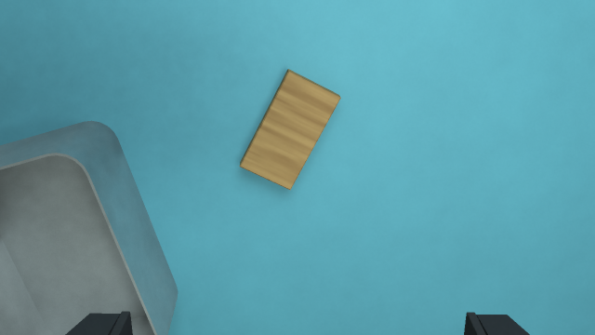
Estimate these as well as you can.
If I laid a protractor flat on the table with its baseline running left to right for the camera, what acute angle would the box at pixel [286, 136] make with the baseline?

about 62 deg

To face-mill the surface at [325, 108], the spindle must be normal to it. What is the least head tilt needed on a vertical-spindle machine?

about 0 deg

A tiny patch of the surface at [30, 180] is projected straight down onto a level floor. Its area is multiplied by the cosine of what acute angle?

about 0 deg

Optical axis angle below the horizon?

about 71 deg

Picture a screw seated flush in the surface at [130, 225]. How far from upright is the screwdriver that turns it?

about 90 deg

